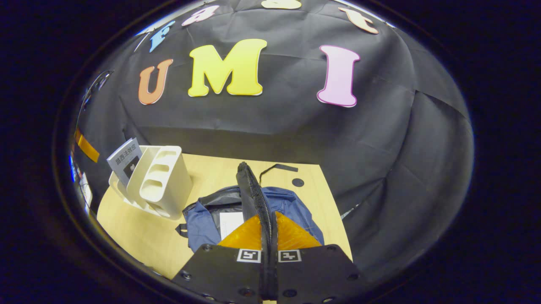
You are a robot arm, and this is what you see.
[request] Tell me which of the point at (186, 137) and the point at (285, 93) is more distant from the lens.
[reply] the point at (186, 137)
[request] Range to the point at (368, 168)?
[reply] ~23.1 in
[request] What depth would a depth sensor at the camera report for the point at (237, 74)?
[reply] ~17.1 in
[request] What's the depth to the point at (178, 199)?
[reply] ~15.8 in
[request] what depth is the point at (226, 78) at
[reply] ~17.6 in
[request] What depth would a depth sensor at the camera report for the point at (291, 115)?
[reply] ~20.2 in
